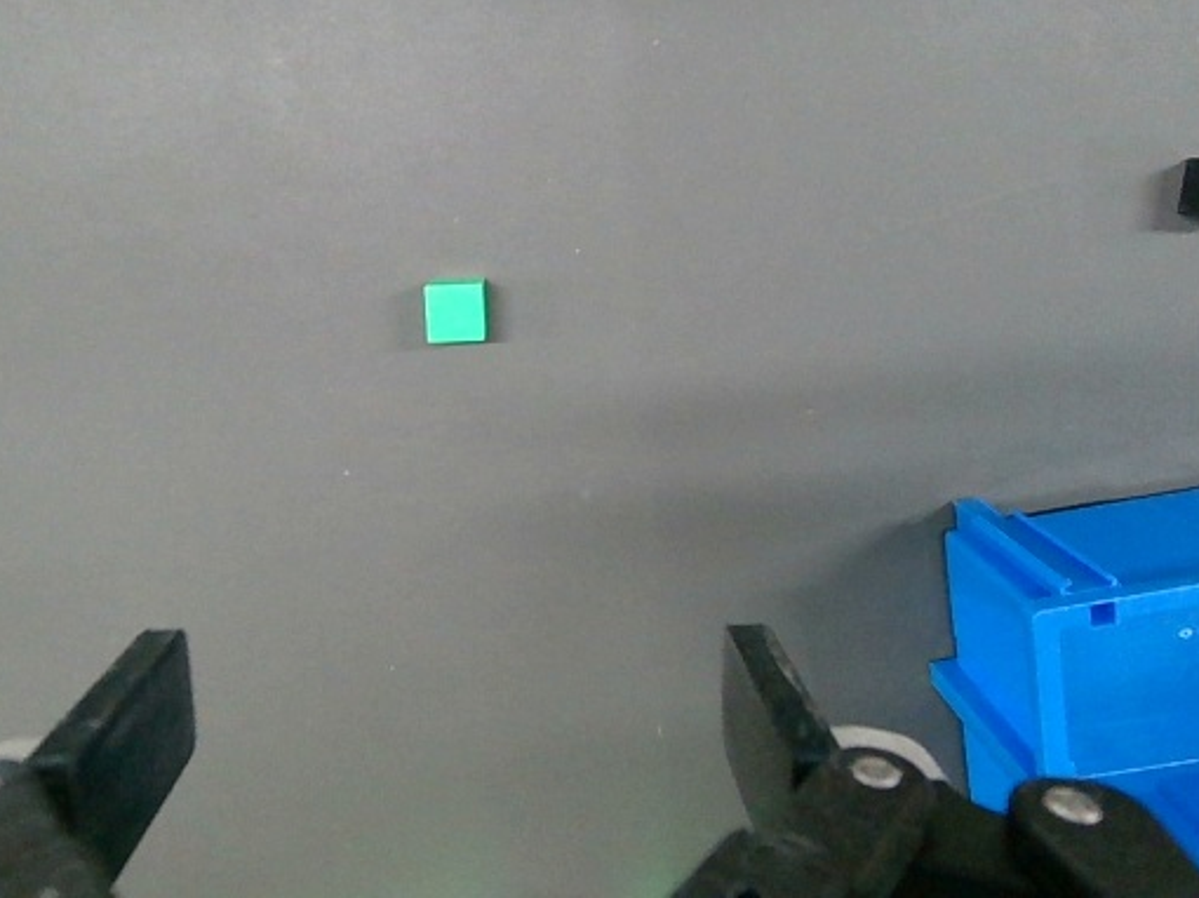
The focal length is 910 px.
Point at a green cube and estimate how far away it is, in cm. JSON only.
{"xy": [454, 304], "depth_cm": 56.6}
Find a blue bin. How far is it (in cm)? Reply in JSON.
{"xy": [1108, 621], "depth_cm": 46.7}
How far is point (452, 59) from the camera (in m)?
0.562
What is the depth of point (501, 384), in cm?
60.0
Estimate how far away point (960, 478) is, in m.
0.607
